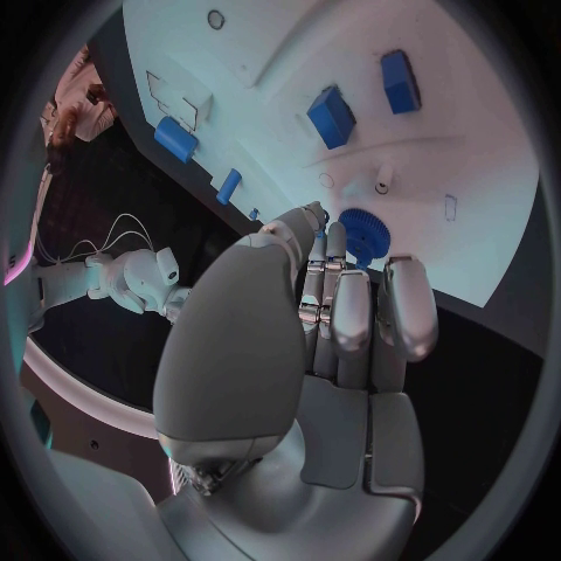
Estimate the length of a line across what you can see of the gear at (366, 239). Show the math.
Real size ≈ 5.4 cm
Edge pixels: (346, 209), (379, 257)
Apparent size = √((379 − 346)² + (257 − 209)²) = 58 px
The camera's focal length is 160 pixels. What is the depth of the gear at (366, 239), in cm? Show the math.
Depth = focal length × real size / apparent size = 160 × 5.4 / 58 = 14.9 cm
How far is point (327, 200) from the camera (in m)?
0.155
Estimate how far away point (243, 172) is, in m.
0.175
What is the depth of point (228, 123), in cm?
12.4
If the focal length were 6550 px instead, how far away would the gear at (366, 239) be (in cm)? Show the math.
Depth = focal length × real size / apparent size = 6550 × 5.4 / 58 = 609.8 cm
